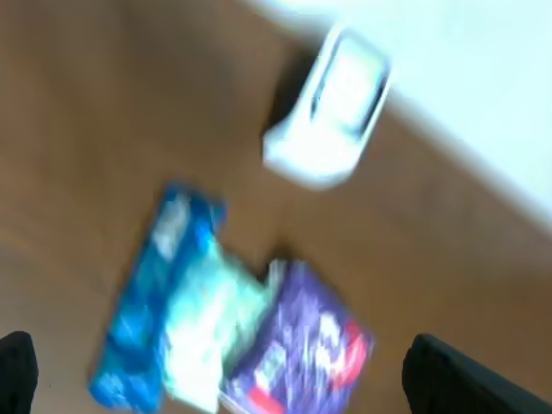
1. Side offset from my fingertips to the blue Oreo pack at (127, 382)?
Probably 7 cm left.
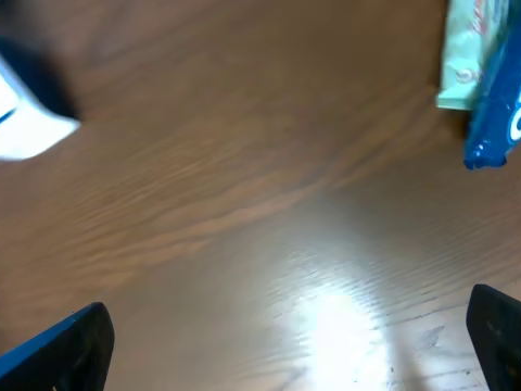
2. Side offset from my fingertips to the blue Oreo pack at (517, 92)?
Probably 19 cm right.
